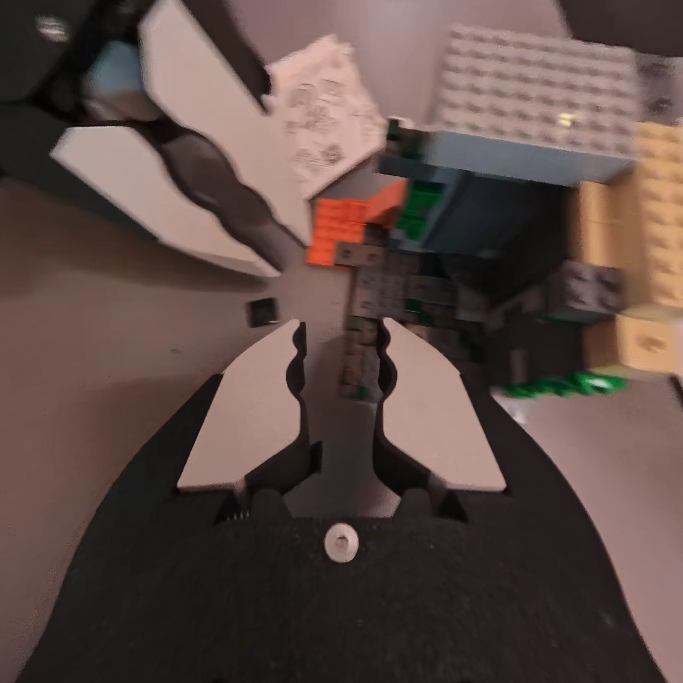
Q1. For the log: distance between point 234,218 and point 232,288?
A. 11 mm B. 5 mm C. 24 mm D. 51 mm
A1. D

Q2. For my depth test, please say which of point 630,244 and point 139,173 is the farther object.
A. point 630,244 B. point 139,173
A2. B

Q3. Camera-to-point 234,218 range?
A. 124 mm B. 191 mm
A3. B

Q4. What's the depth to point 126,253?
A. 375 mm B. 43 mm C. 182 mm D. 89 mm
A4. C

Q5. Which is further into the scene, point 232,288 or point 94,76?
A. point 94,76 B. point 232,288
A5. B

